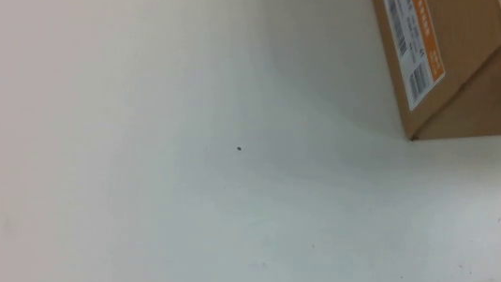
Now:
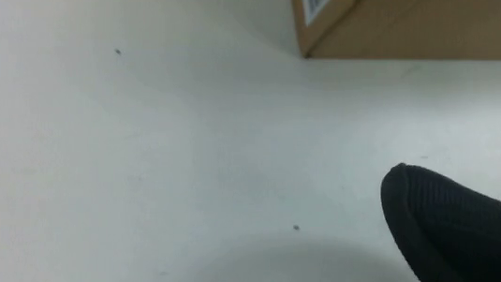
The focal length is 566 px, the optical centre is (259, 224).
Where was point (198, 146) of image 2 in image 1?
[313, 229]
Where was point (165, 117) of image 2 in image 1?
[282, 204]
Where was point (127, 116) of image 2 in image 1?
[249, 205]
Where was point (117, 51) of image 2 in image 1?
[238, 148]
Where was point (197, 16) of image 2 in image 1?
[307, 111]
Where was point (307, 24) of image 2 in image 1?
[411, 110]
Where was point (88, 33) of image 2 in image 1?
[214, 134]
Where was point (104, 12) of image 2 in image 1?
[227, 115]
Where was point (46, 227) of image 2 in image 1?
out of view
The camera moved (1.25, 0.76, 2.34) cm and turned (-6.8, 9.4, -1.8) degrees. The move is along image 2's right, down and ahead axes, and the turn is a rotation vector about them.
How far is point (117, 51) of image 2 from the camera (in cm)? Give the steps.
In image 1: (238, 148)
Lens distortion: small
Corrected for the turn = (238, 148) rotated by (6.8, -9.4, 1.8) degrees = (145, 74)
Parallax in x = 145 - 117 = 28 px
Pixels from centre = 145 - 259 = -114 px
Depth = (focal length · move right - pixels from centre · move ahead) / parallax = (566 · 1.25 - (-114) · 2.34) / 28 = (707.5 - (-266.76)) / 28 = 974.26 / 28 = 34.8 cm
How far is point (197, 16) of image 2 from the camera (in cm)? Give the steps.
In image 1: (307, 111)
Lens distortion: small
Corrected for the turn = (307, 111) rotated by (6.8, -9.4, 1.8) degrees = (219, 39)
Parallax in y = 39 - 16 = 23 px
Pixels from centre = 39 - 224 = -185 px
Depth = (focal length · move down - pixels from centre · move ahead) / parallax = (566 · 0.76 - (-185) · 2.34) / 23 = (430.16 - (-432.9)) / 23 = 863.06 / 23 = 37.5 cm
